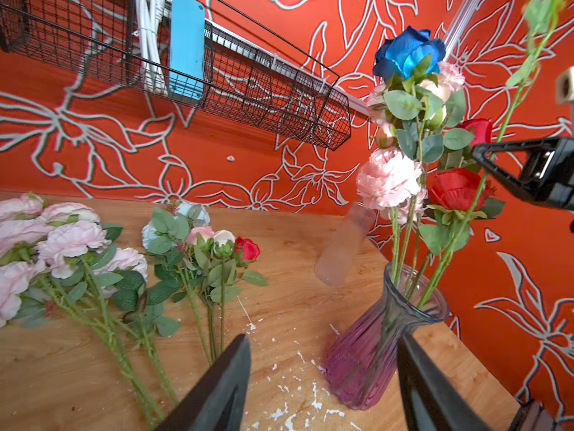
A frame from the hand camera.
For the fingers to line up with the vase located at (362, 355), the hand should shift 6.5 cm to the right.
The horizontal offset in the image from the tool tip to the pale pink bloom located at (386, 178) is 7.4 cm to the right.
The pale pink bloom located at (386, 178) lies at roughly 26.3 cm from the camera.
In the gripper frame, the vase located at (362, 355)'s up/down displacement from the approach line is 26.4 cm down.
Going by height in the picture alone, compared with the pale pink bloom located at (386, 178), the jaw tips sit lower.
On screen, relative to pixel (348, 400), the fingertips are higher.
